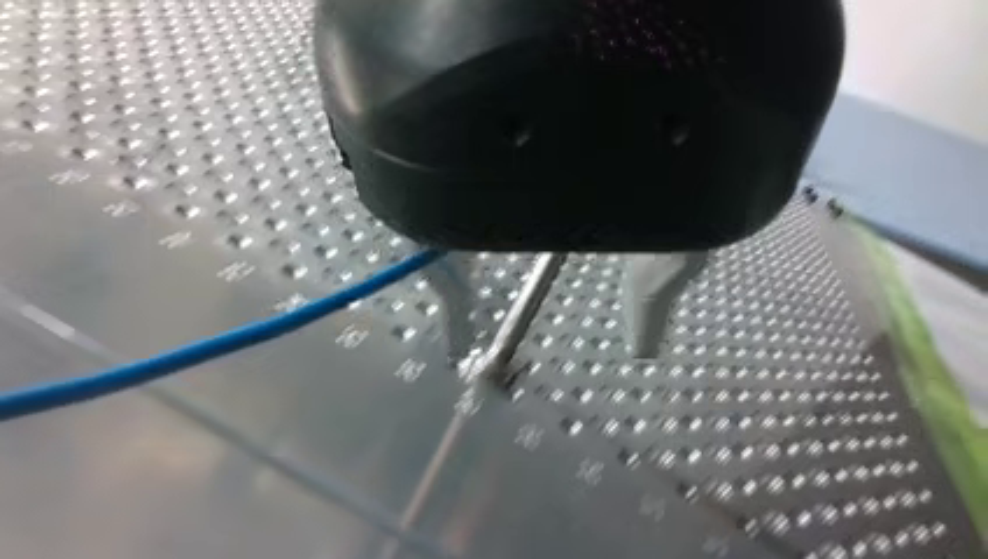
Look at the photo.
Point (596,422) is 0.0 centimetres above the table.
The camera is 12.0 centimetres above the table.
